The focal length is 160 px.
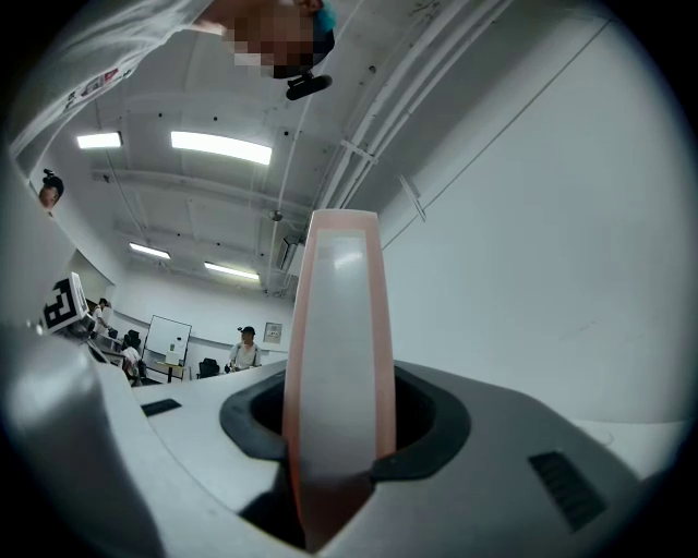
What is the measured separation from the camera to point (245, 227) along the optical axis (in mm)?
2934

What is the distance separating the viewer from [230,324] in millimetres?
3872

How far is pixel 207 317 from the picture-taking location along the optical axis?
11.847 ft

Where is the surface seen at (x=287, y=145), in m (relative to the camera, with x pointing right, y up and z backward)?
(-0.866, 1.854, -1.872)

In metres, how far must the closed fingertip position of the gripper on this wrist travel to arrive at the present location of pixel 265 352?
4.973

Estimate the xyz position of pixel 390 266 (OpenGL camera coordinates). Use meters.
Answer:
(0.373, 0.095, -1.438)

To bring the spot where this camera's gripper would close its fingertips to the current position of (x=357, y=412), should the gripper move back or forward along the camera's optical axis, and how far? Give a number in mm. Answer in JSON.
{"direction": "back", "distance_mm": 46}

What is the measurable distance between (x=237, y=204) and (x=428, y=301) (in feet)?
10.137

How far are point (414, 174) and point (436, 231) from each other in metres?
0.766

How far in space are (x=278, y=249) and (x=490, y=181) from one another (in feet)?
12.019

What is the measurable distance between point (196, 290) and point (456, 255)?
573.6cm

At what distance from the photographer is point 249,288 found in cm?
447.1

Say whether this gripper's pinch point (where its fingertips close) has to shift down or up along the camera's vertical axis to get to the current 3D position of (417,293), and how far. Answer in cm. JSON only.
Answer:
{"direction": "down", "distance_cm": 6.4}

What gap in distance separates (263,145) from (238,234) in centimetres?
241.7

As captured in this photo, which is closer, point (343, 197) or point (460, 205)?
point (460, 205)

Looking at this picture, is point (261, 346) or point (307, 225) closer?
point (307, 225)

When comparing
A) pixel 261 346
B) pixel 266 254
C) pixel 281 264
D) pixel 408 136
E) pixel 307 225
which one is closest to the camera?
pixel 408 136

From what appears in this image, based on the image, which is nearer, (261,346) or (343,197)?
(343,197)

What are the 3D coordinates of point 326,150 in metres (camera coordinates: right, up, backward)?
(-0.322, 1.817, -2.018)

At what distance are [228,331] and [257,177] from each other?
3.921 meters

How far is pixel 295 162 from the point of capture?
2114 millimetres

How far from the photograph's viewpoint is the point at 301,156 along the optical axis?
204.4 cm

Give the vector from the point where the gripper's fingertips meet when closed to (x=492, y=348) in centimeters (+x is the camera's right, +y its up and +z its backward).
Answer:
(67.1, -27.7, -47.9)

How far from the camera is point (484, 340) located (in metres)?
0.630

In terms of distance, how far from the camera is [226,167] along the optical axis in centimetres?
192.2

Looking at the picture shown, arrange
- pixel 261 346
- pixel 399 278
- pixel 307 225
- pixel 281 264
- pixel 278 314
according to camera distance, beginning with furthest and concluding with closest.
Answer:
pixel 278 314, pixel 261 346, pixel 281 264, pixel 307 225, pixel 399 278

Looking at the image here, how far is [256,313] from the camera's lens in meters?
4.338
